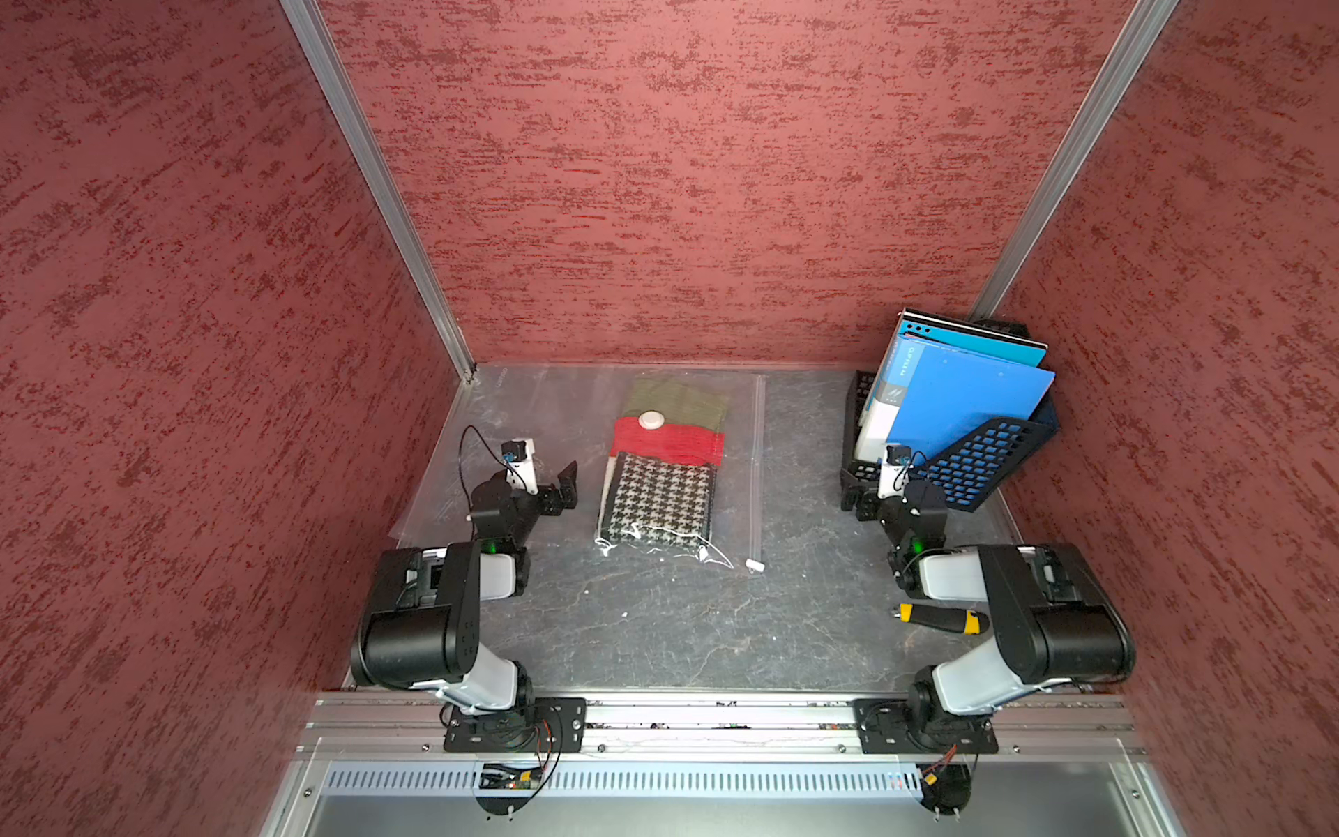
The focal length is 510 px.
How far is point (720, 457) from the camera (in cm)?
105.1
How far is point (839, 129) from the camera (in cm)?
83.7
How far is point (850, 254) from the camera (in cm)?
101.6
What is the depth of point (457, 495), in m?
0.998
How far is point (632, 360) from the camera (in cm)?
126.7
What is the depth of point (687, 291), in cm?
109.3
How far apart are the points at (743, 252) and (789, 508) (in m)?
0.518
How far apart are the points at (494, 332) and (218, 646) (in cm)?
75.5
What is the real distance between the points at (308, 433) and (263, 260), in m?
0.247
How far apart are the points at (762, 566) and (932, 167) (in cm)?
76.5
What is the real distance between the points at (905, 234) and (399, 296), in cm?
99.7
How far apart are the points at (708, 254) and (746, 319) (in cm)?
19.4
